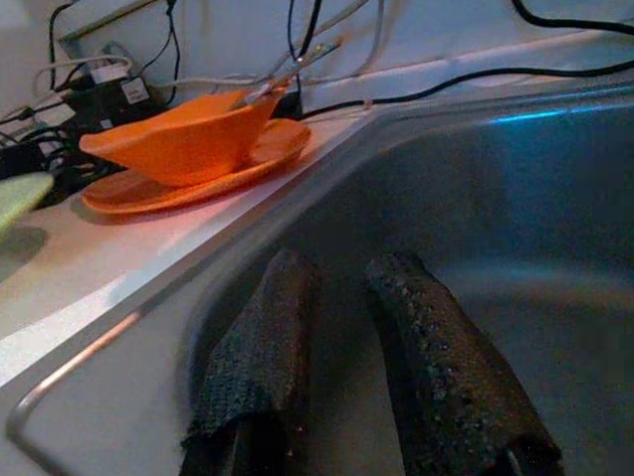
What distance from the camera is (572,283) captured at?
1.122ft

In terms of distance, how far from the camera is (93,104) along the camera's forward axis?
59.1 centimetres

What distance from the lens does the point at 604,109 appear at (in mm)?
281

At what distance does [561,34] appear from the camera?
0.342 m

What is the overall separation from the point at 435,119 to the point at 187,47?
0.404m

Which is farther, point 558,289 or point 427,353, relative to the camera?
point 558,289

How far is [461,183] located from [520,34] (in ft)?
0.511

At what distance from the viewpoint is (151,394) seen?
146mm

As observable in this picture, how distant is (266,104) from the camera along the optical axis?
1.074 feet

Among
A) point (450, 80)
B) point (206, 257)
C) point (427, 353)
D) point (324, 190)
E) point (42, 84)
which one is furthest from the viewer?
point (42, 84)

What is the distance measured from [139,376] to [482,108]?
0.327 m

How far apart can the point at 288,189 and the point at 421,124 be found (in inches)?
5.58

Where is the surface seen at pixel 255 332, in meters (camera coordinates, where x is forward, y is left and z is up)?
(0.069, 0.011, -0.016)

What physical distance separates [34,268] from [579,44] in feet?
1.542

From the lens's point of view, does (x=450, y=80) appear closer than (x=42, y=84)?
Yes

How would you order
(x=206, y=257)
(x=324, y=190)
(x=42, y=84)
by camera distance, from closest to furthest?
(x=206, y=257), (x=324, y=190), (x=42, y=84)

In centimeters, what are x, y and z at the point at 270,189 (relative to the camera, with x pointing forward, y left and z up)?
(30.7, 3.6, 3.7)

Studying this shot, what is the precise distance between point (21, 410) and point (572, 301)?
37.8 cm

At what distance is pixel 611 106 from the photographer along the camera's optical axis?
0.279 meters

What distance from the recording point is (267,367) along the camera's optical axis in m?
0.062

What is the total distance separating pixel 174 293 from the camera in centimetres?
20.4

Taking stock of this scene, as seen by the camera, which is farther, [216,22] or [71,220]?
[216,22]

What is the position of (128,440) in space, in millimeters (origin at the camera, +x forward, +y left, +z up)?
(131, 62, -66)
